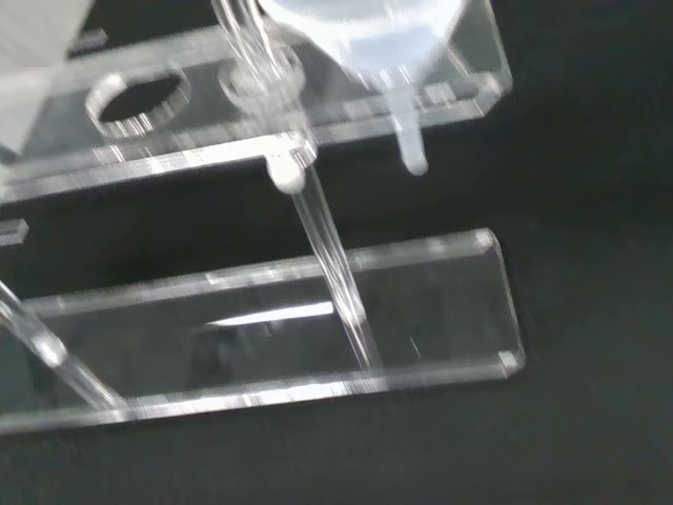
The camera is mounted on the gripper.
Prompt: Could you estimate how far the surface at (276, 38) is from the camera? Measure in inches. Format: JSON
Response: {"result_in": 10.7}

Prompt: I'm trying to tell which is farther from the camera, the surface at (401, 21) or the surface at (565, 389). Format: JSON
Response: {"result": "surface at (565, 389)"}

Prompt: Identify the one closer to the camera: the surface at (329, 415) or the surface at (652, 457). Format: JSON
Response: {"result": "surface at (652, 457)"}

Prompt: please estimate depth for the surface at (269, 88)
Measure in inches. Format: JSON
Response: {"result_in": 10.5}

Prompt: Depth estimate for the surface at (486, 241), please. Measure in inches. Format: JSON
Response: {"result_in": 16.9}

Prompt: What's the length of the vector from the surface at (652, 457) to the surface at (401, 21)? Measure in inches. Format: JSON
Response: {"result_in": 9.9}

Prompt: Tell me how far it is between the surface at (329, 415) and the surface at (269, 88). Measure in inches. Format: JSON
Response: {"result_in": 7.8}

